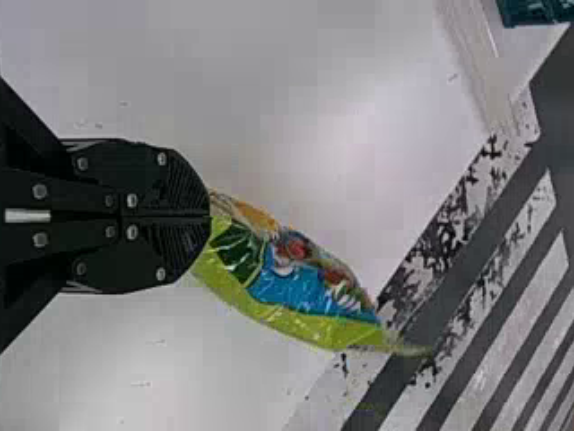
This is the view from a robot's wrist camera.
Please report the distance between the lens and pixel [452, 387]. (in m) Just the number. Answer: 2.47
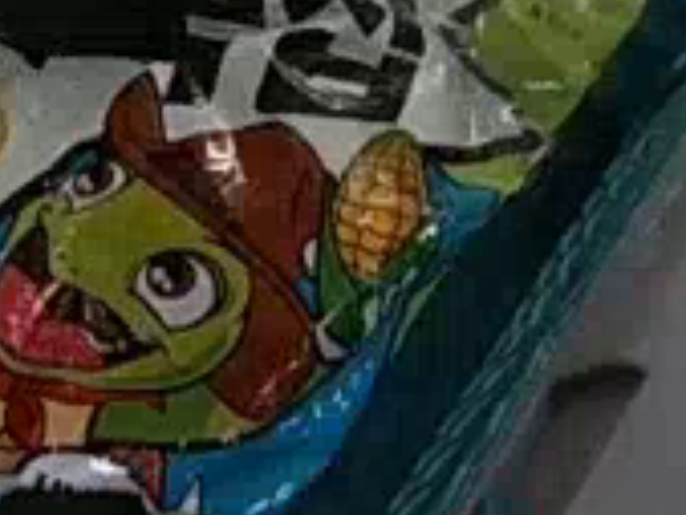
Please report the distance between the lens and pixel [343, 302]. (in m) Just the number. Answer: 0.19
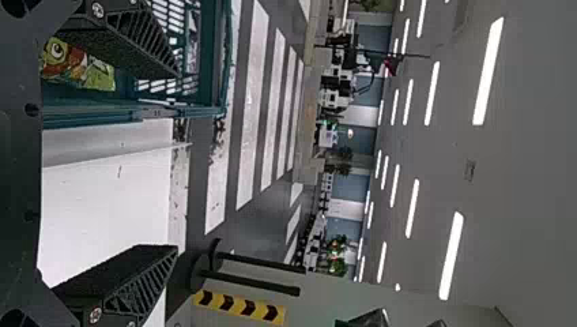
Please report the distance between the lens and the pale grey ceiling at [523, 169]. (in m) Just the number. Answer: 2.65
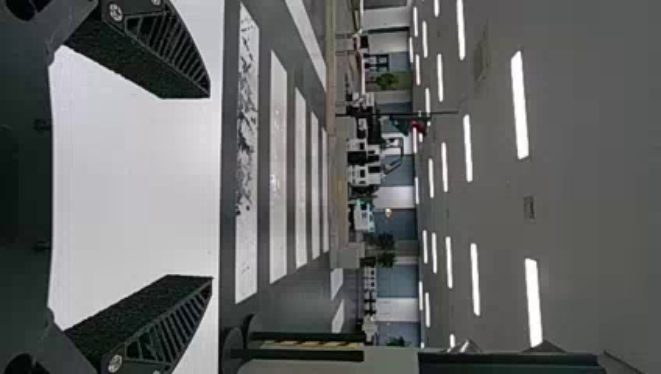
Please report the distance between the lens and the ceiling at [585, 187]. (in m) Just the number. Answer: 2.76
